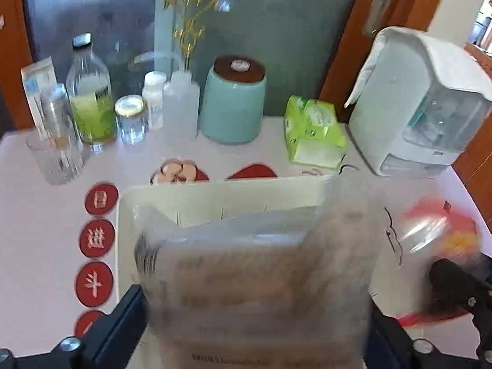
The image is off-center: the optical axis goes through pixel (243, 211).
Operator: Relative to the camera, where is the teal canister? Axes are x forward, y right, z down; units are cm.
Robot: (41.3, -1.7, -18.5)
Operator: Locate the green tissue pack in 3D relative to the camera. Output x, y, z in cm, where the axes are x forward, y right, z down.
Robot: (44.6, 11.8, -14.3)
